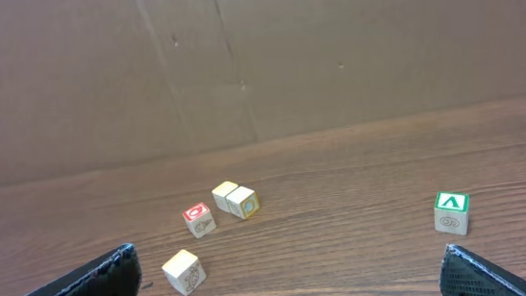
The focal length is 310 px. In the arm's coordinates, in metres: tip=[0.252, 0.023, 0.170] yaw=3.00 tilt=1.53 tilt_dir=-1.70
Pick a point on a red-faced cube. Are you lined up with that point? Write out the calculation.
Red-faced cube: pixel (198, 215)
Going straight down, the gripper lands: below the picture
Offset right in the picture ≈ -0.160 m
Offset up in the picture ≈ 0.254 m
Picture right, in the arm's axes = (cos(yaw), sin(yaw)) = (cos(3.00), sin(3.00)) = (-0.990, 0.141)
Picture up, in the arm's axes = (-sin(yaw), cos(yaw)) = (-0.141, -0.990)
Move = offset right * picture right + offset up * picture up = -0.160 * (-0.990, 0.141) + 0.254 * (-0.141, -0.990) = (0.123, -0.274) m
New position = tip + move = (0.252, 0.023) + (0.123, -0.274) = (0.375, -0.251) m
Length of the move = sqrt(0.123^2 + (-0.274)^2) = 0.300 m
Lined up (within 0.02 m)? 0.300 >= 0.02, so no
